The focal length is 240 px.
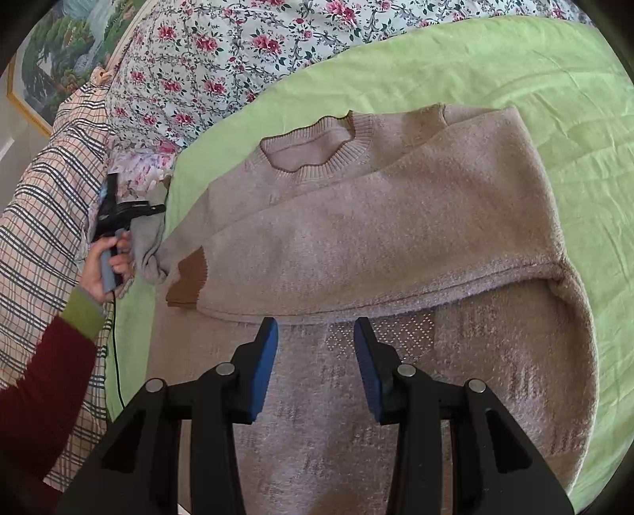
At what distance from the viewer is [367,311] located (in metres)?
0.160

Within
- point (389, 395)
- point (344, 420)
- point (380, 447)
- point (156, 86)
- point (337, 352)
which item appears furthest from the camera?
point (156, 86)

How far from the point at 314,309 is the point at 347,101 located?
10.75 inches

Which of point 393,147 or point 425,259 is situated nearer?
point 425,259

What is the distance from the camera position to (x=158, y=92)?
369 millimetres

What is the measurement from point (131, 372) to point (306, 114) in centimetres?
51.9

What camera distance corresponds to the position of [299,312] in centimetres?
19.3

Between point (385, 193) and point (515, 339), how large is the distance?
15.7 centimetres

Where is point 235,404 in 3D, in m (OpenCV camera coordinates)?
(-0.024, 0.043, 0.063)

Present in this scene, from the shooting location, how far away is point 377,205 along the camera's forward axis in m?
0.203

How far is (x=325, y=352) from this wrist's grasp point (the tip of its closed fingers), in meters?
0.050

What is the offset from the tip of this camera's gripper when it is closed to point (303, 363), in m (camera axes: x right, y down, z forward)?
(-0.009, 0.039, 0.045)

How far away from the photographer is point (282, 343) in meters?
0.191

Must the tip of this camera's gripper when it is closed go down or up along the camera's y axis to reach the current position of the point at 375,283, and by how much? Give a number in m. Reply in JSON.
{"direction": "up", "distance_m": 0.022}

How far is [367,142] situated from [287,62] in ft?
0.869

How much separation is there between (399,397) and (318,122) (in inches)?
12.39

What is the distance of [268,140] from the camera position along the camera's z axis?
31.8 centimetres

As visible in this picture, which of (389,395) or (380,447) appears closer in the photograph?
(389,395)

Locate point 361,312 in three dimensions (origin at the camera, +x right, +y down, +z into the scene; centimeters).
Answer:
(3.2, 3.3, 16.3)

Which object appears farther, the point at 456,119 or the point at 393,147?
the point at 393,147

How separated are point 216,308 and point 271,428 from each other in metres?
0.140

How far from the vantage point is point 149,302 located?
375mm

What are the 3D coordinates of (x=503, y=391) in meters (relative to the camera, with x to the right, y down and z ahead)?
(0.092, 0.063, 0.080)

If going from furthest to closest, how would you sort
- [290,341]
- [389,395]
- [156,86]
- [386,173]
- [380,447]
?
[156,86], [386,173], [290,341], [380,447], [389,395]

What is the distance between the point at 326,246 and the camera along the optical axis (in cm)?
21.1

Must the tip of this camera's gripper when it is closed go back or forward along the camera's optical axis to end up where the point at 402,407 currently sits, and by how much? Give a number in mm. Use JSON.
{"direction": "back", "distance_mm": 67}

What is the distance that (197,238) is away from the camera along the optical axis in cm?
33.8
